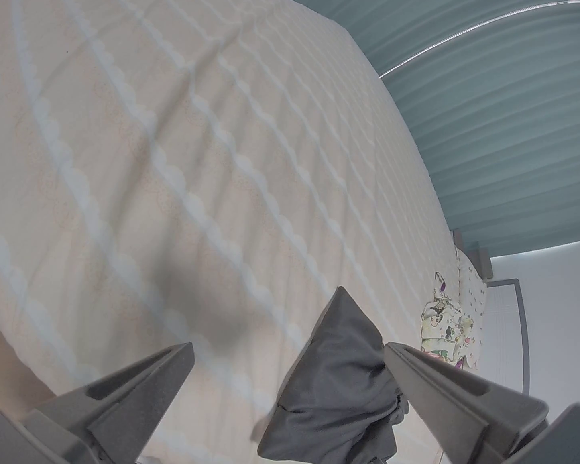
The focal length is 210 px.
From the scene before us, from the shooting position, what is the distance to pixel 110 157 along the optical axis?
127mm

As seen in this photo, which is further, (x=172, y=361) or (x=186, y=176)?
(x=186, y=176)

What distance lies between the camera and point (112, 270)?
116 millimetres

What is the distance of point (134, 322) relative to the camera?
0.383 ft

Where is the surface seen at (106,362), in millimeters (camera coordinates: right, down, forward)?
(-125, 87, 96)

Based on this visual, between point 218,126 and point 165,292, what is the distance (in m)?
0.174

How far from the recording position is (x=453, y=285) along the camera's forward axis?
93.8 cm

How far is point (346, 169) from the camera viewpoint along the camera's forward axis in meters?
0.360

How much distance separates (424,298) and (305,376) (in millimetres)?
525

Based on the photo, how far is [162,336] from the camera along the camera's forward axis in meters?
0.127

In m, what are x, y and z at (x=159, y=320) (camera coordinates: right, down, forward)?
(-0.096, 0.064, 0.129)

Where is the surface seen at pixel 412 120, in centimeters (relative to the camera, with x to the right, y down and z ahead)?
(83.8, -78.1, 122.9)

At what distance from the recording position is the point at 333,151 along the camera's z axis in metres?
0.347

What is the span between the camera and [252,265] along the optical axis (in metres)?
0.195

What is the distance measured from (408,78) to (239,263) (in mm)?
1585

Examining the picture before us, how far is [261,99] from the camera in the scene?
25.8 centimetres

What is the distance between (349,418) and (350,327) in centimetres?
12.4

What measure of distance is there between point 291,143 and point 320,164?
58 mm

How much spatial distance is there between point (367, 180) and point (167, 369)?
43.5 centimetres

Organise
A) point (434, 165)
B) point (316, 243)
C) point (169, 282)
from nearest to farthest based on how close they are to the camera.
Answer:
point (169, 282) < point (316, 243) < point (434, 165)

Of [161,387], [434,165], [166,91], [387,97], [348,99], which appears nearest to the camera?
[161,387]

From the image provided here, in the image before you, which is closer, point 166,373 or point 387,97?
point 166,373

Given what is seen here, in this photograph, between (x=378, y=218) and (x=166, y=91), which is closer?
(x=166, y=91)
